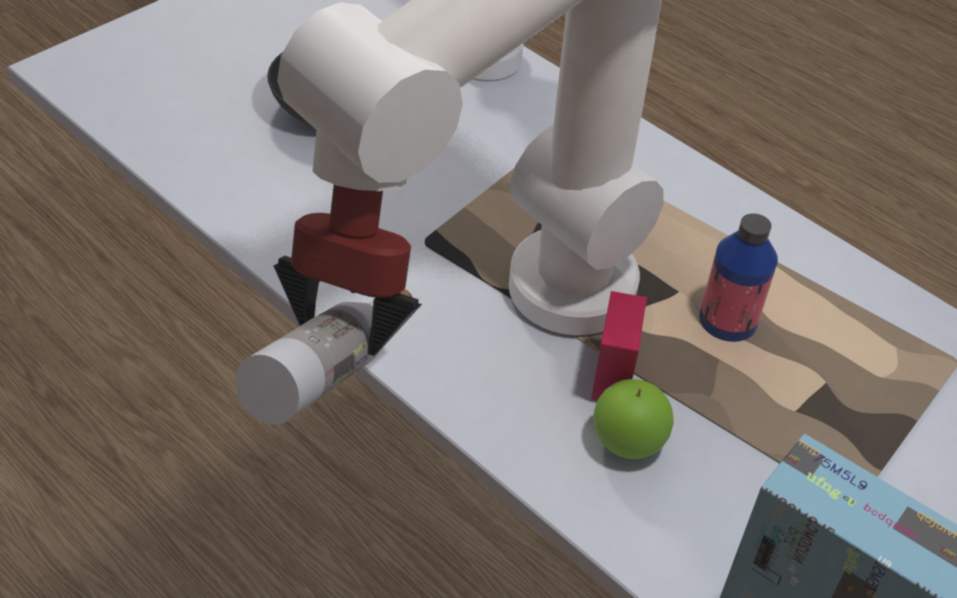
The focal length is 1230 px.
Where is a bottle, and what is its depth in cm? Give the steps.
Location: (739, 281)
Edges: (711, 268), (769, 286)
Apparent size = sqrt((769 - 711)^2 + (286 - 268)^2) = 61 px
Actual size: about 6.0 cm
Depth = focal length * actual size / apparent size = 1230 * 6.0 / 61 = 121.0 cm
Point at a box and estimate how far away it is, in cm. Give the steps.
Location: (619, 341)
Edges: (613, 383), (629, 294)
Apparent size = sqrt((629 - 613)^2 + (383 - 294)^2) = 90 px
Actual size: about 8.7 cm
Depth = focal length * actual size / apparent size = 1230 * 8.7 / 90 = 118.9 cm
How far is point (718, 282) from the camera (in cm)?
122.2
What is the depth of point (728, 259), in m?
1.20
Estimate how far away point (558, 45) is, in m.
3.02
